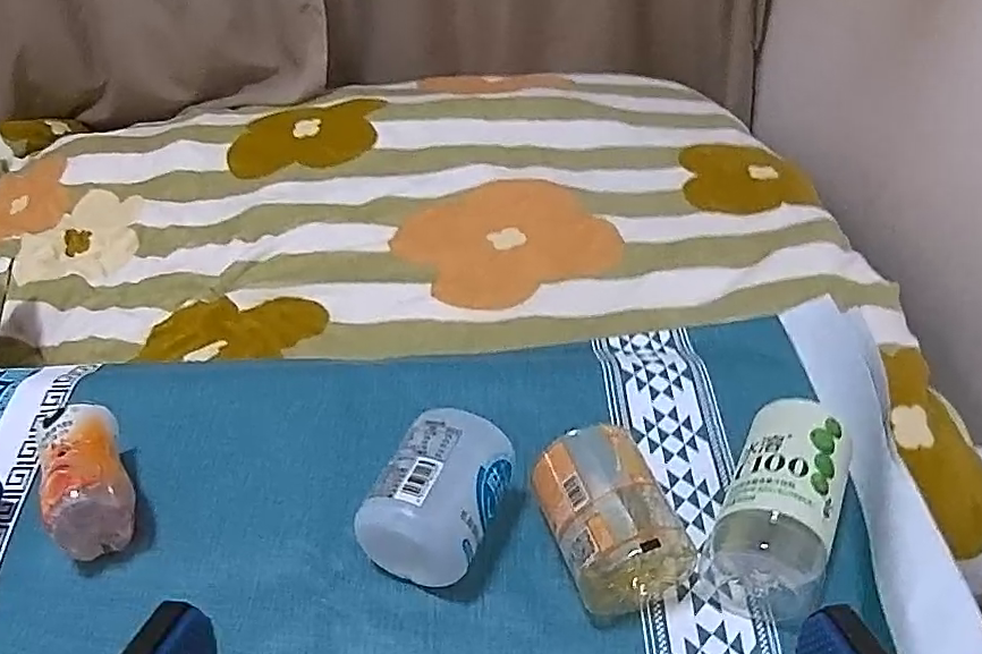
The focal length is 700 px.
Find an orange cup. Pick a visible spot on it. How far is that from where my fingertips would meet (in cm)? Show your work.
Where the fingertips would meet: pixel (506, 605), depth: about 12.9 cm
Orange cup: pixel (612, 521), depth: about 31.2 cm
Ahead = object depth - fingertip depth = 31.2 - 12.9 = 18.3 cm
Right of the fingertips: about 5.0 cm
Down from the fingertips: about 1.3 cm
Distance = sqrt(ahead^2 + right^2 + down^2) = sqrt(18.3^2 + 5.0^2 + 1.3^2) = 19.0 cm
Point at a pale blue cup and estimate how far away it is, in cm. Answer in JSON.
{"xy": [437, 499], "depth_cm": 32.1}
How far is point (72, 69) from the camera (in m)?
1.217
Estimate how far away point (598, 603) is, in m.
0.323
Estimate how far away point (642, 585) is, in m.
0.318
